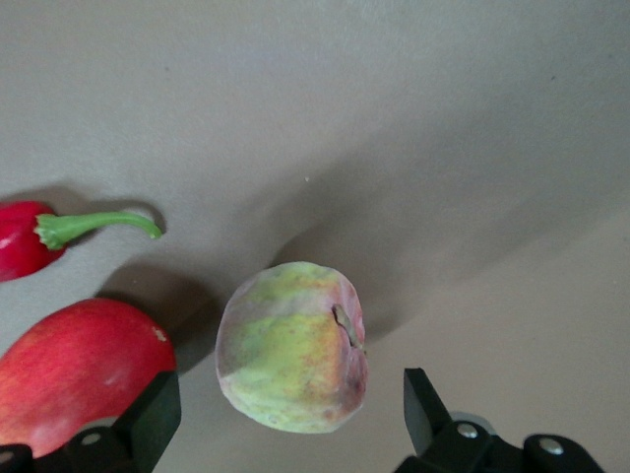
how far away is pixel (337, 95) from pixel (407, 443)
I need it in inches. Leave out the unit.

8.6

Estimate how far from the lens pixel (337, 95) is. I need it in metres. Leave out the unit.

0.173

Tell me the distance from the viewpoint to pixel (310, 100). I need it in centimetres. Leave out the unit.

17.4

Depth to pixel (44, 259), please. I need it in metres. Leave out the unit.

0.175

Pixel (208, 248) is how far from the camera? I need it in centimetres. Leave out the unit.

19.7

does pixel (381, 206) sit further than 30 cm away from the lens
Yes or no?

No

